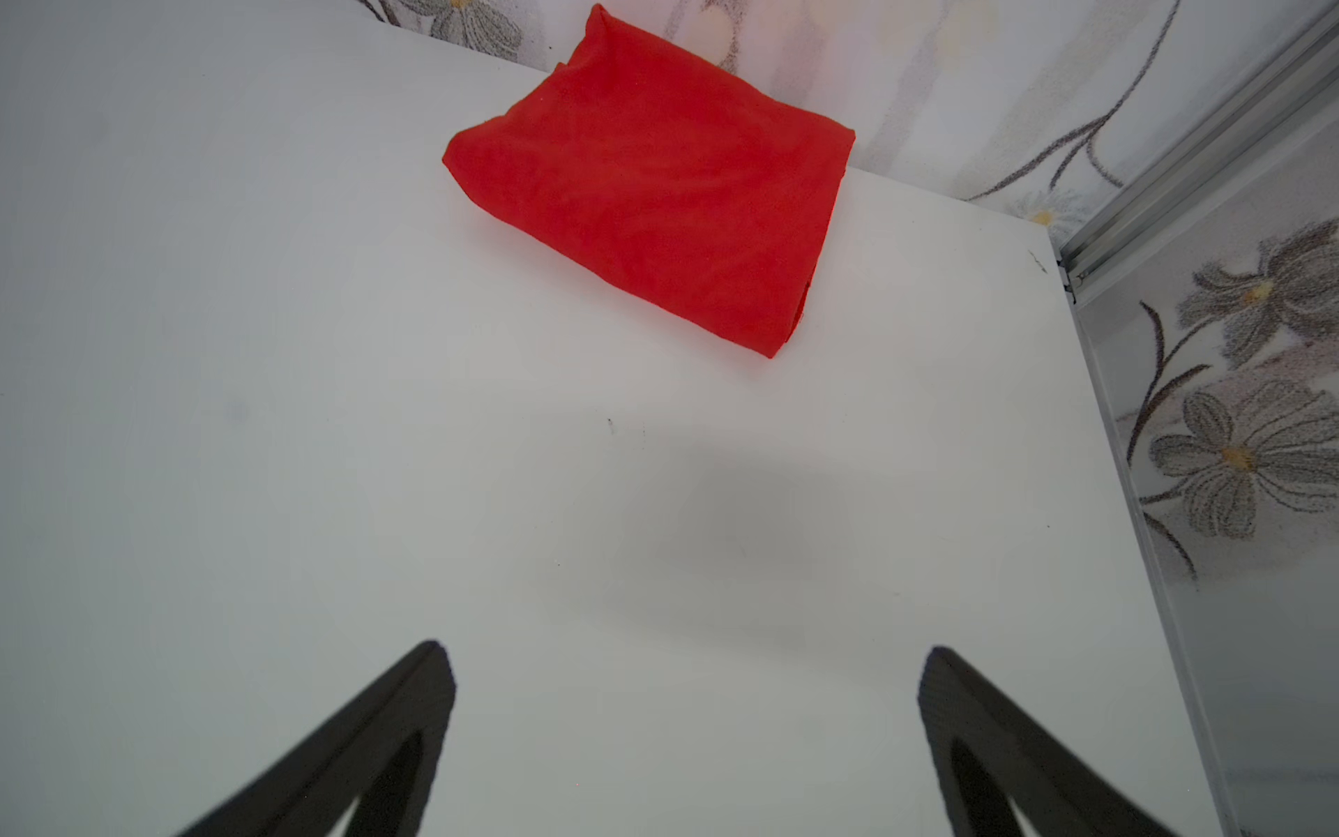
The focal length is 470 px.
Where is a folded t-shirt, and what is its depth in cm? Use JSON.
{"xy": [653, 189], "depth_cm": 32.0}
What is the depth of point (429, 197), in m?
0.33
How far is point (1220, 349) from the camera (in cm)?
33.0
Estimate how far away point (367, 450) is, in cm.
24.3
